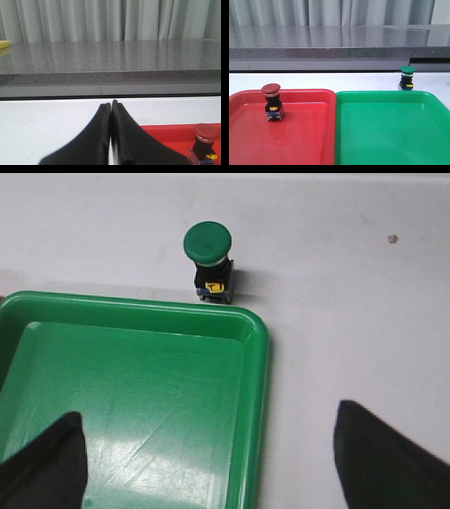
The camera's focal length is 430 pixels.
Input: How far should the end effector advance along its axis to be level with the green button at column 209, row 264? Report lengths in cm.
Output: 22.9 cm
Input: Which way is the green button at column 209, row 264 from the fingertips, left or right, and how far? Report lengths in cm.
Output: 0.1 cm to the left
